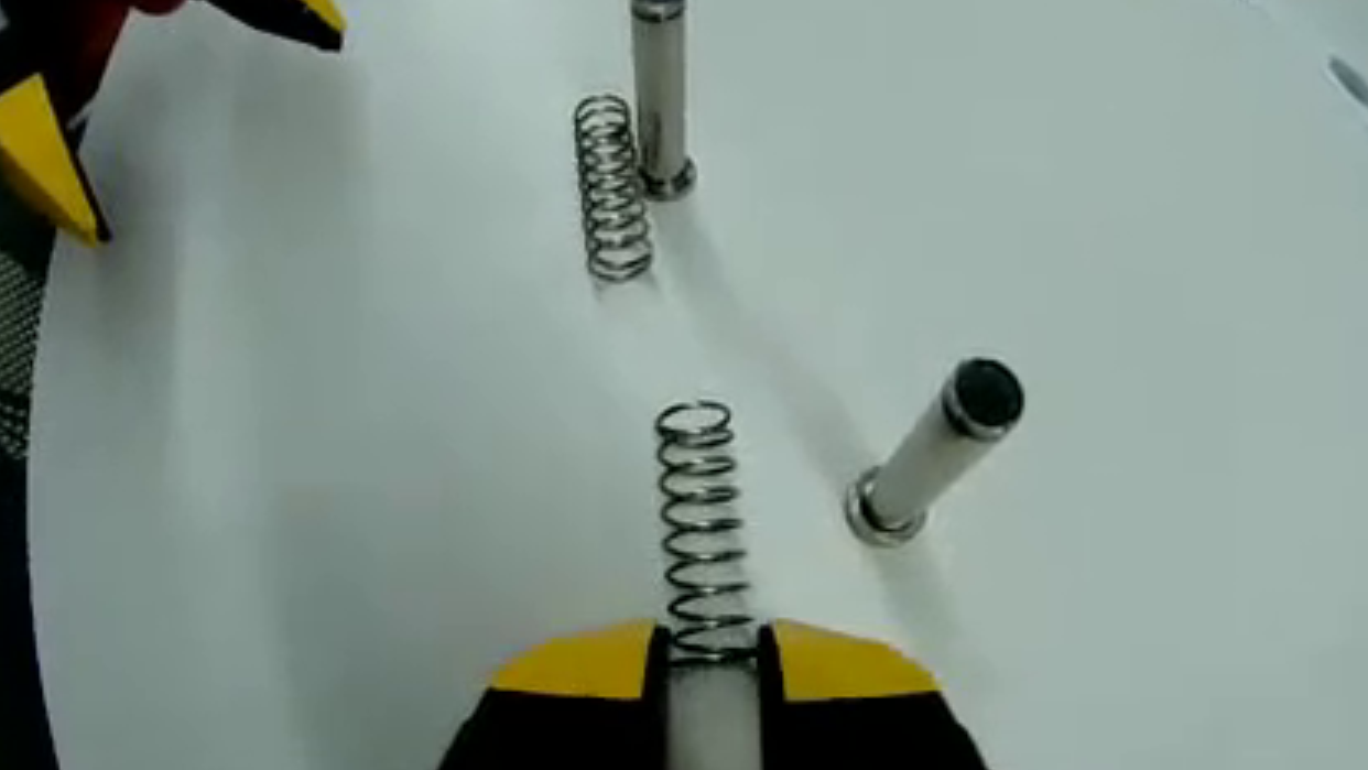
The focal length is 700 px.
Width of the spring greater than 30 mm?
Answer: no
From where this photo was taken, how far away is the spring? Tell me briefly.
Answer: Somewhere near 136 mm.
